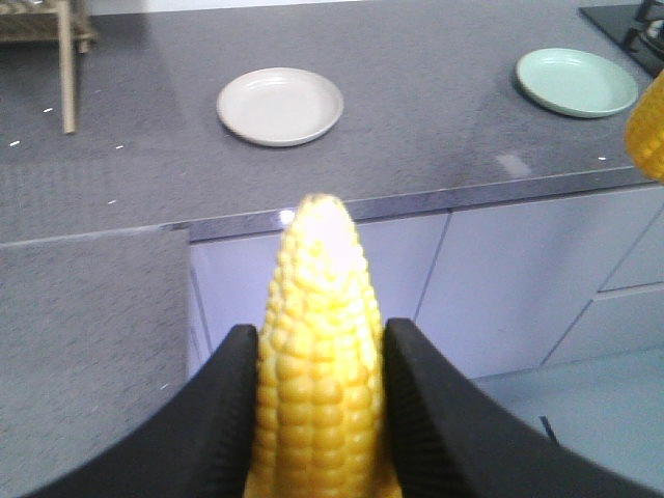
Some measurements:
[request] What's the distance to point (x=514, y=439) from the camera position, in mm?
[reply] ~71 millimetres
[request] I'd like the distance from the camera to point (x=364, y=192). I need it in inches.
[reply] ~29.1 inches
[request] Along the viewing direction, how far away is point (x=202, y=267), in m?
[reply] ~0.776 metres
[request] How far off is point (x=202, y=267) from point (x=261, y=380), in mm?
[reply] ~698 millimetres
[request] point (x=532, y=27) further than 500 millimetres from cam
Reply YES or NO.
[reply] YES
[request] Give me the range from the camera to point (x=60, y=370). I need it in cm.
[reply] ~54.2 centimetres
